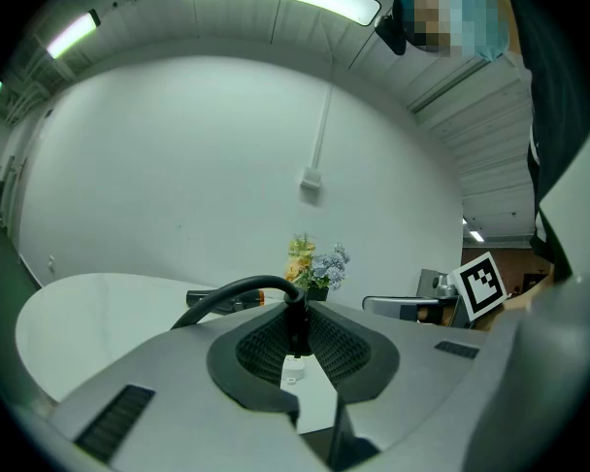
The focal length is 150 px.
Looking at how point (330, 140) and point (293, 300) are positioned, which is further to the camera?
point (330, 140)

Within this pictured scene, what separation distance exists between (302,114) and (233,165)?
1.687 feet

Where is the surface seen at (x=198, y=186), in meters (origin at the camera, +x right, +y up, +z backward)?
(-0.449, 0.225, -0.592)

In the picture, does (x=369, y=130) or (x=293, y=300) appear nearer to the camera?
(x=293, y=300)

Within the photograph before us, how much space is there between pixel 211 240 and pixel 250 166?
0.389m

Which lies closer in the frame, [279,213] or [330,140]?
[279,213]

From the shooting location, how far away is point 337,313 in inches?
3.44

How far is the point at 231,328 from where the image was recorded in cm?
6.5

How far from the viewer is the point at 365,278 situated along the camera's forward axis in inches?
30.71

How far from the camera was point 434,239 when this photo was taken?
96.4cm

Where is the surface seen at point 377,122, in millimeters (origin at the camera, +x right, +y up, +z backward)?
(624, 857, -844)

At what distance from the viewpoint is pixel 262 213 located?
65.6 cm

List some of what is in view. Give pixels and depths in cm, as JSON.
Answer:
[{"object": "black plug", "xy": [297, 328], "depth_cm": 10.1}]

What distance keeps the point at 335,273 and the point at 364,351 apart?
435mm

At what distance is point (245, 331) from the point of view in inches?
2.50

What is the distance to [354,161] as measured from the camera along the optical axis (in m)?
0.776

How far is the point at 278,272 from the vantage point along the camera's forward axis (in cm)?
66.8

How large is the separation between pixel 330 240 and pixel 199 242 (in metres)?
0.622
